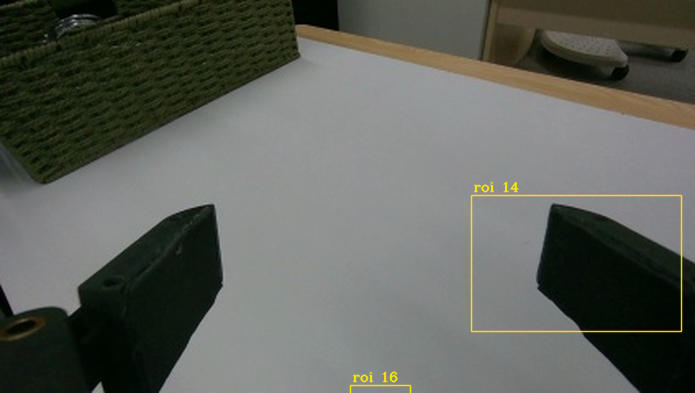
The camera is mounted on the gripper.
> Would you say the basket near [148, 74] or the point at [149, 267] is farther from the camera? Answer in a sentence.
Of the basket near [148, 74] and the point at [149, 267], the camera is farther from the basket near [148, 74].
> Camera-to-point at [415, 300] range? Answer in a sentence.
Along the camera's viewing axis, the point at [415, 300] is 23.6 cm out.
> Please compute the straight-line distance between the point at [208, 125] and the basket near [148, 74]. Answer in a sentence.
The segment joining the point at [208, 125] and the basket near [148, 74] has a length of 8.3 cm.
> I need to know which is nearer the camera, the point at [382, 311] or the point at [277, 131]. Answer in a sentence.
Of the point at [382, 311] and the point at [277, 131], the shallower in depth is the point at [382, 311].
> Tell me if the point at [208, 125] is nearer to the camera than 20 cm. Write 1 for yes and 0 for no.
0
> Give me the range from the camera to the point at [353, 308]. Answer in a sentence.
In camera coordinates, the point at [353, 308] has a depth of 23.6 cm.
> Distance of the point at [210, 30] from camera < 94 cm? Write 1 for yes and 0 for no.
1
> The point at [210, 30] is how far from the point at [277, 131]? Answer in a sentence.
A straight line from the point at [277, 131] to the point at [210, 30] would be 16.0 cm long.
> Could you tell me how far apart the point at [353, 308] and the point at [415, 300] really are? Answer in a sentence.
The distance of the point at [353, 308] from the point at [415, 300] is about 4.2 cm.
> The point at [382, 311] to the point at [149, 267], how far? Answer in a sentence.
A straight line from the point at [382, 311] to the point at [149, 267] would be 18.5 cm long.
